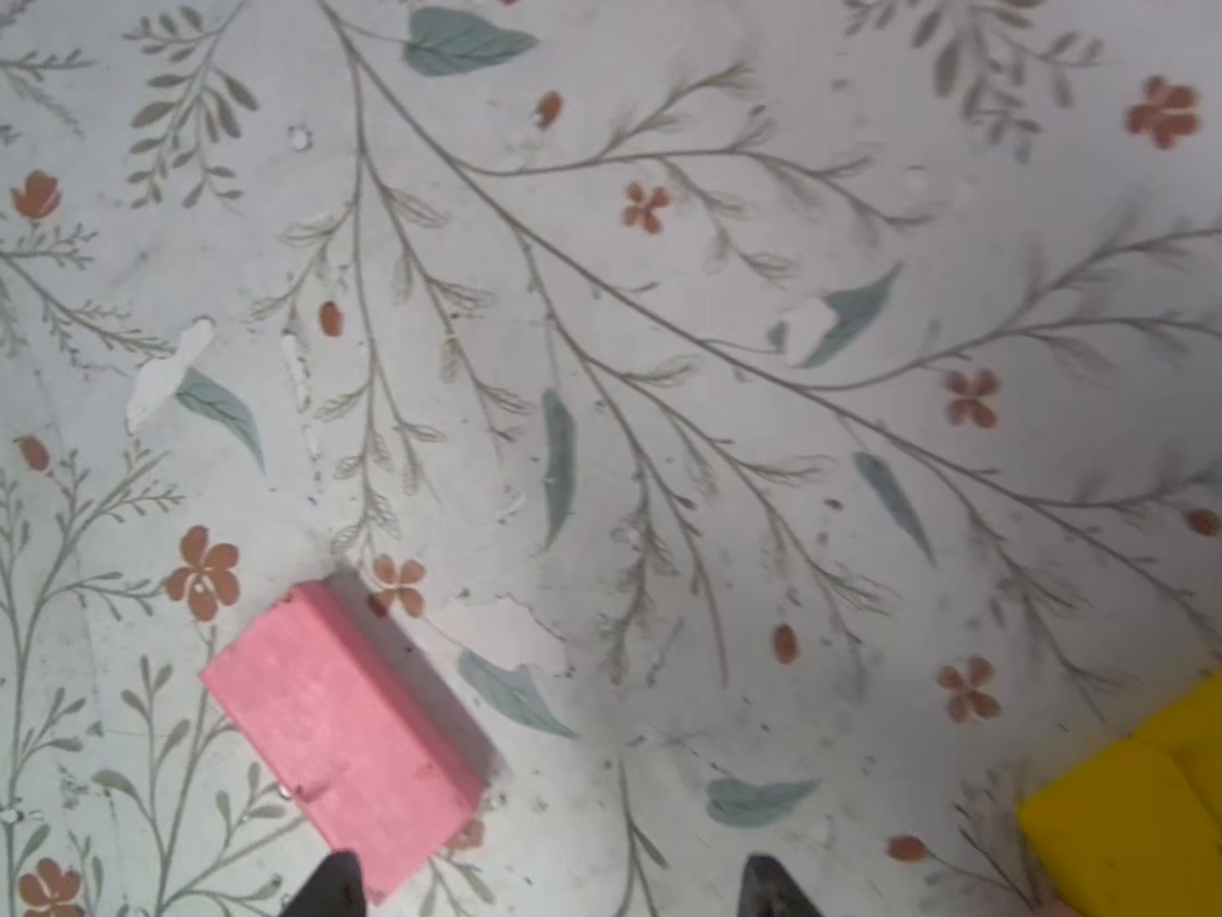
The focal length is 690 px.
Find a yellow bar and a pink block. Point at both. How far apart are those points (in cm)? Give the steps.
Yellow bar: at (1125, 837), depth: about 14.1 cm
Pink block: at (336, 726), depth: about 14.6 cm
Offset across the image: about 16.4 cm
Depth offset = 14.6 - 14.1 = 0.5 cm
Distance = sqrt(offset across the image^2 + depth offset^2) = sqrt(16.4^2 + 0.5^2) = 16.4 cm
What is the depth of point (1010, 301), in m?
0.163
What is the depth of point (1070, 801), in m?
0.147
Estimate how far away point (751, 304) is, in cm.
16.5
